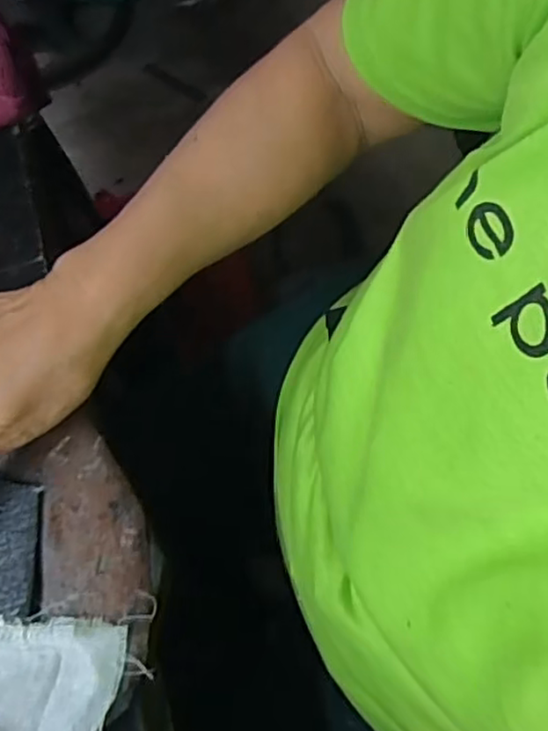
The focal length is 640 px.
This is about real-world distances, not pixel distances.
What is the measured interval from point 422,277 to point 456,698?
0.587 ft

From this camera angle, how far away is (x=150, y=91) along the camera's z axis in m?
1.425

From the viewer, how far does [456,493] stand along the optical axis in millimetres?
254

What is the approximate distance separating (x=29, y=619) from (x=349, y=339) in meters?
0.197

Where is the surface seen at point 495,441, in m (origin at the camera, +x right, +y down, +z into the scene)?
(0.075, 0.023, 0.229)

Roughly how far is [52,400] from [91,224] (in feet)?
1.246

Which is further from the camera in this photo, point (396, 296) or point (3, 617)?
point (3, 617)

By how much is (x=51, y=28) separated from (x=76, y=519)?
1.498 metres

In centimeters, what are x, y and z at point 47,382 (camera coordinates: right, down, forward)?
(-10.9, 0.5, 30.7)

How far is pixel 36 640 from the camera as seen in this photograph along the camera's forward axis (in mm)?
307

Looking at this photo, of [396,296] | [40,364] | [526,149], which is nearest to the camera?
[526,149]

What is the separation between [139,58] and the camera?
141.7 cm

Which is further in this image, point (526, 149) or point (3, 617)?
point (3, 617)

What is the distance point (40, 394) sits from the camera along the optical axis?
0.308 meters

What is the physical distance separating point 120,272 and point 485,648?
22.5 centimetres

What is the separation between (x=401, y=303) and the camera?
0.270 metres

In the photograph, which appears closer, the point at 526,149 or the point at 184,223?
the point at 526,149

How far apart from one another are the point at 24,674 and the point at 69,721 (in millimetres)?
30

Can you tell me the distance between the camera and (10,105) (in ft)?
1.389

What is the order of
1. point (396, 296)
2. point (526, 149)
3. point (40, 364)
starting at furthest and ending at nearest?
point (40, 364), point (396, 296), point (526, 149)

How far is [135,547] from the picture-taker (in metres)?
0.324

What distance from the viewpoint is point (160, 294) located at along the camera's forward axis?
33.2 cm

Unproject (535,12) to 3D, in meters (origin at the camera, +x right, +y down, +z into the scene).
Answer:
(0.085, -0.117, 0.197)
